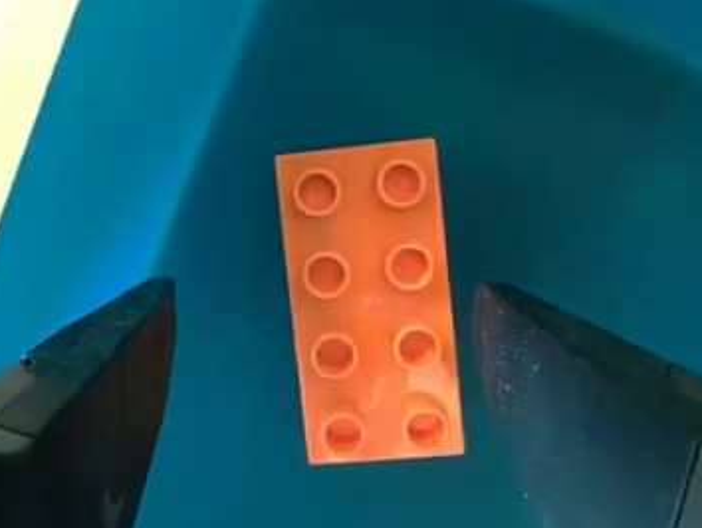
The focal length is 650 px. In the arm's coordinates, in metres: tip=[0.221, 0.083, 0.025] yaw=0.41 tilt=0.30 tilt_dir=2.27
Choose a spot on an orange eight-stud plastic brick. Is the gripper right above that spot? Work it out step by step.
Orange eight-stud plastic brick: at (371, 298)
Going straight down, the gripper lands at: (337, 302)
Error right in the picture ≈ 0.006 m
Error up in the picture ≈ 0.002 m
Picture right, in the arm's axes = (cos(yaw), sin(yaw)) = (cos(0.41), sin(0.41)) = (0.917, 0.399)
Picture up, in the arm's axes = (-sin(yaw), cos(yaw)) = (-0.399, 0.917)
Move = error right * picture right + error up * picture up = 0.006 * (0.917, 0.399) + 0.002 * (-0.399, 0.917) = (0.005, 0.004) m
Goal = tip + move = (0.221, 0.083) + (0.005, 0.004) = (0.226, 0.087) m
Length of the move = sqrt(0.005^2 + 0.004^2) = 0.006 m
Lined up (within 0.02 m)? 0.006 < 0.02, so yes
